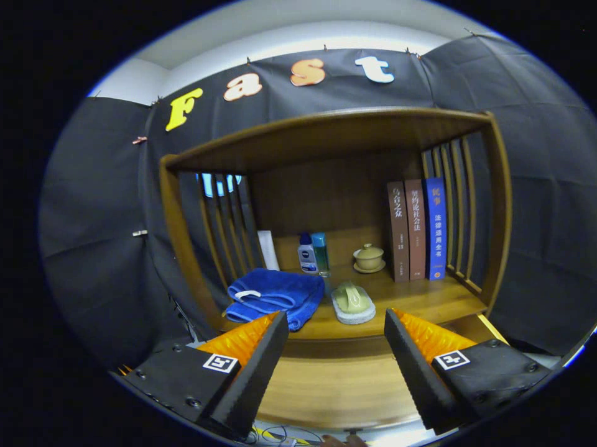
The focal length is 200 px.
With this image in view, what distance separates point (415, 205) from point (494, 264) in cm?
22.2

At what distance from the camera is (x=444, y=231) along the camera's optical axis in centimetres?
35.4

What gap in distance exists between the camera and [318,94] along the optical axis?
85.0 cm

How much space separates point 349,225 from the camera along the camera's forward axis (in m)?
0.580

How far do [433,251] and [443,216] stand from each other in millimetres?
94

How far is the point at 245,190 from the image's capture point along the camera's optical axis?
595 millimetres

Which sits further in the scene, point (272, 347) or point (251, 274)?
point (251, 274)

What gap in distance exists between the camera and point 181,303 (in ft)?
3.684

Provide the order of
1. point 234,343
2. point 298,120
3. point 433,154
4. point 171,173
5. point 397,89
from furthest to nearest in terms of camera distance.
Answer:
point 397,89, point 433,154, point 171,173, point 298,120, point 234,343

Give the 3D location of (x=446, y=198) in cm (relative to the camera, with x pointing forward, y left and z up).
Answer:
(36.2, -32.4, 7.0)

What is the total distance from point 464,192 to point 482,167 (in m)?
0.546

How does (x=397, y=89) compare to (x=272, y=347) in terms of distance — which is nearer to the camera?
(x=272, y=347)

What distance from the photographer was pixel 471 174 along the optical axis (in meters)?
0.270

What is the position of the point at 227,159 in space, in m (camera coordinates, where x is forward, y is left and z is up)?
(0.362, 0.142, 0.140)

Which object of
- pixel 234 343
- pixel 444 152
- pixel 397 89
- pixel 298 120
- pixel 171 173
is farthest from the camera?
pixel 397 89

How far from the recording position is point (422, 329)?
88 mm

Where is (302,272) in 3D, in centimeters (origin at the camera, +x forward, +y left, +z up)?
(60.0, -0.9, -17.1)

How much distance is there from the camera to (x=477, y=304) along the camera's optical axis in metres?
0.233

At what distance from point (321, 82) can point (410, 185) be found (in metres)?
0.915

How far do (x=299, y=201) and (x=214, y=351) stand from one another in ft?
1.796

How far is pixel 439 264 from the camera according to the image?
36.8 centimetres

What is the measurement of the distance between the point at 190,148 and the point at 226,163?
81.9cm

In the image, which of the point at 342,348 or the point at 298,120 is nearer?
the point at 298,120
